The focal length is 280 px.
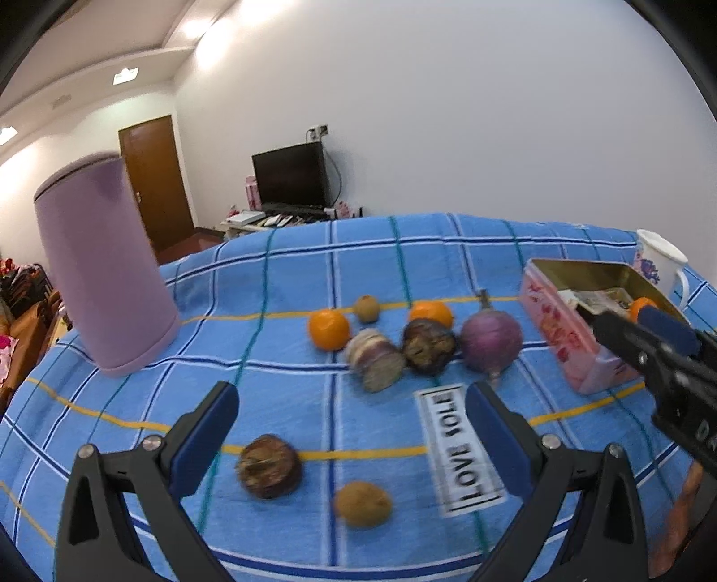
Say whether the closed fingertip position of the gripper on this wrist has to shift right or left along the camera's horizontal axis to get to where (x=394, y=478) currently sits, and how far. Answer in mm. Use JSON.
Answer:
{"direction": "right", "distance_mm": 25}

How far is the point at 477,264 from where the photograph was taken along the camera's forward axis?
0.297 meters

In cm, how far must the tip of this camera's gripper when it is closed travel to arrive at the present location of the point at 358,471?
6.3

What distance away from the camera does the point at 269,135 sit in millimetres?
1832

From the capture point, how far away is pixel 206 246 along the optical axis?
10.391ft

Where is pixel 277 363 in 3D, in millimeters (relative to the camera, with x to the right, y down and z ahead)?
(-62, 48, 224)

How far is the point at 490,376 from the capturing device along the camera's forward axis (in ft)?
0.603

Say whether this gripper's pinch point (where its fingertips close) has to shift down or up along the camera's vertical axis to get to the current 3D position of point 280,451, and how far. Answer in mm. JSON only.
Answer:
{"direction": "down", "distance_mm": 47}

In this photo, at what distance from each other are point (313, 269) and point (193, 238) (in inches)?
164.90

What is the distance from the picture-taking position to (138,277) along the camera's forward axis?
22.4 centimetres

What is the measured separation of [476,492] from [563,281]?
0.897ft

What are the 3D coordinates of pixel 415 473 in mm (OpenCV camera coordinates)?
(38, 97, 135)

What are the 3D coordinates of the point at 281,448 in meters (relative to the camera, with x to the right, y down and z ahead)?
(-0.039, 0.080, 0.137)

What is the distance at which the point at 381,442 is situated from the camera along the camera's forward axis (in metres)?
0.157

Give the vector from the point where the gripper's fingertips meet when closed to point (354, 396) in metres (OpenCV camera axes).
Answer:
(0.003, 0.030, 0.060)

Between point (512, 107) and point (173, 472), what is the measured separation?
1421 millimetres

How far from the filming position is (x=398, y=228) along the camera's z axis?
1.055 feet

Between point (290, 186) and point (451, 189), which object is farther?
point (290, 186)

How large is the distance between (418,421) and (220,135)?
10.353ft

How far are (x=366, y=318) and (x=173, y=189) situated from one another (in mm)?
4362

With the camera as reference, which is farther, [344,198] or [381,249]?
[344,198]

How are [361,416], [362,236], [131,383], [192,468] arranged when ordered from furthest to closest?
[362,236]
[131,383]
[361,416]
[192,468]

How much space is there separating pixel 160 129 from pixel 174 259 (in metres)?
2.098

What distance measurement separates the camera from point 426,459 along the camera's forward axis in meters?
0.142

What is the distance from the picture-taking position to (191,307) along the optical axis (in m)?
0.320

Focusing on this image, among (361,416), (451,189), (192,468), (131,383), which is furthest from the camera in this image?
(451,189)

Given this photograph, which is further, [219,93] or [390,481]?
[219,93]
